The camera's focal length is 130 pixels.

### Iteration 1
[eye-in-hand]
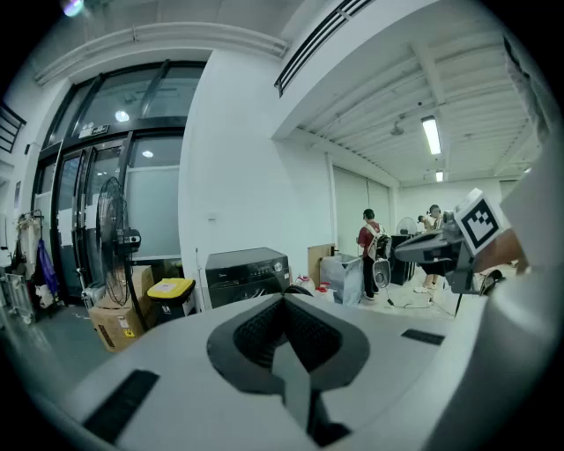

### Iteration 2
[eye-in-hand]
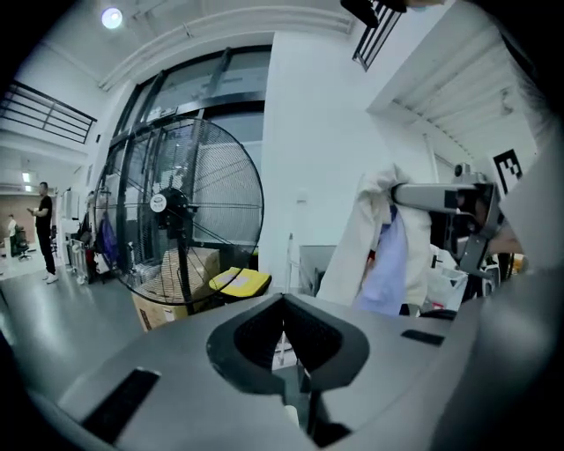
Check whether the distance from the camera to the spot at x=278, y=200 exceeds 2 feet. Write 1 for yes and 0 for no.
1
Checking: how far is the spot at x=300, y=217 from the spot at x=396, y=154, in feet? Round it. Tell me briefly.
roughly 5 feet
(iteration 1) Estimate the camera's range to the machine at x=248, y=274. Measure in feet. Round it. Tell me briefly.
Around 3 feet.
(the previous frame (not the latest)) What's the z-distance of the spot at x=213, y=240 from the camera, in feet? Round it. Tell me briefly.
Looks like 5 feet.
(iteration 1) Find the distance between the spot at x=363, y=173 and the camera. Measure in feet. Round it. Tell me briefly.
Looks like 10 feet.
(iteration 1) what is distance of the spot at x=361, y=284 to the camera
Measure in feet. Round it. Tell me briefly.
I'd say 6 feet.
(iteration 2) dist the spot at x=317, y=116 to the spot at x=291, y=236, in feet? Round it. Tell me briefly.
I get 4 feet.
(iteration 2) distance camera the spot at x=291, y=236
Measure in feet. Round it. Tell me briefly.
Roughly 2 feet.
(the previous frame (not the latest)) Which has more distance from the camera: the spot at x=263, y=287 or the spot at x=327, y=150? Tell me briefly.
The more distant is the spot at x=327, y=150.
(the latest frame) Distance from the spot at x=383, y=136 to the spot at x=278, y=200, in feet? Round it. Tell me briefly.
It comes to 5 feet.
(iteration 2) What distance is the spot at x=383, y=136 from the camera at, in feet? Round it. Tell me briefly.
Depth: 4 feet.
